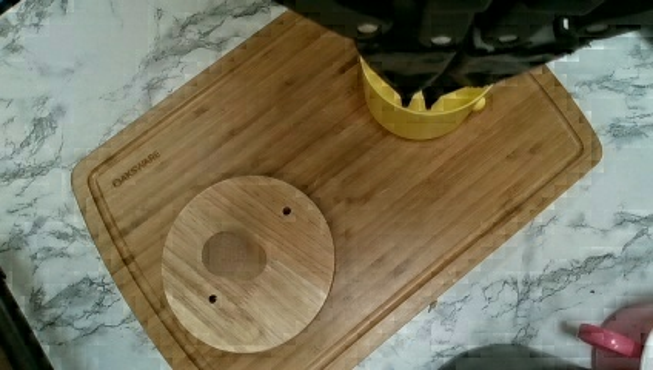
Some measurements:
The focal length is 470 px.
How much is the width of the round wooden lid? Approximately 14.0 centimetres
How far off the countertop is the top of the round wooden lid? Approximately 10.8 centimetres
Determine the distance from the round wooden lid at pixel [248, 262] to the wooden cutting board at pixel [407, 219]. Approximately 14.8 centimetres
